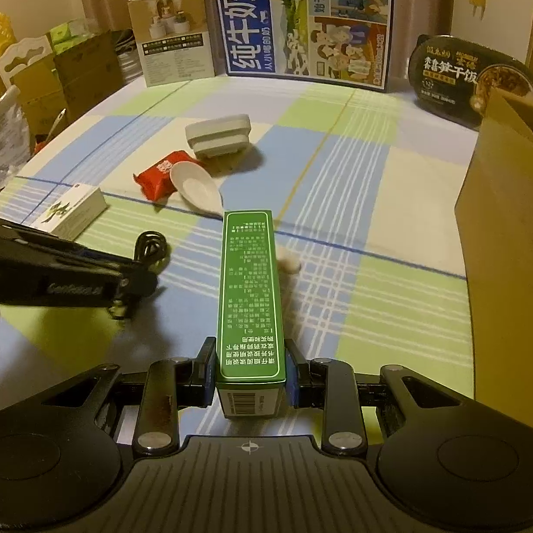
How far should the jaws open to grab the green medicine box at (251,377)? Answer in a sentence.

I'd estimate 2.6 cm.

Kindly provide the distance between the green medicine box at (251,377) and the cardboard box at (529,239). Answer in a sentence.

My estimate is 15.6 cm.

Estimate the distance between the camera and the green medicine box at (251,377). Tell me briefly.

Depth: 11.9 cm.

